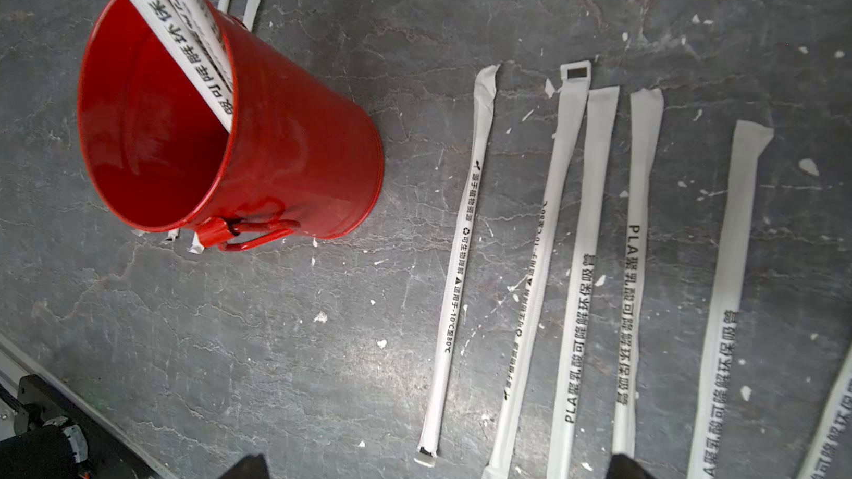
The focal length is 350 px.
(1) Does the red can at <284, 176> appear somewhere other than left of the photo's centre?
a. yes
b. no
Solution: b
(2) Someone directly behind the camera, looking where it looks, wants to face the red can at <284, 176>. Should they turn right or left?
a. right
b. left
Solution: b
